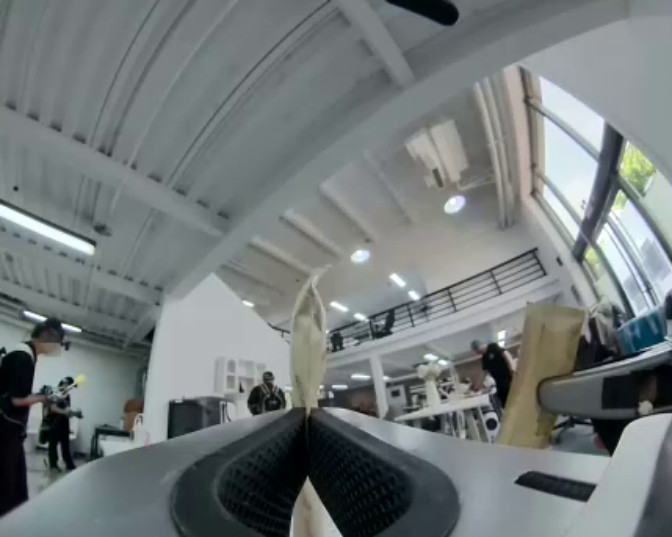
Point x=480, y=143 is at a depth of 4.88 m.
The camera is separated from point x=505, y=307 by 5.25 m.
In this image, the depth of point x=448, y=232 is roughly 6.83 m.
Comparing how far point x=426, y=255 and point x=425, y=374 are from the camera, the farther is point x=426, y=255.
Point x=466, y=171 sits 5.49 m from the camera.
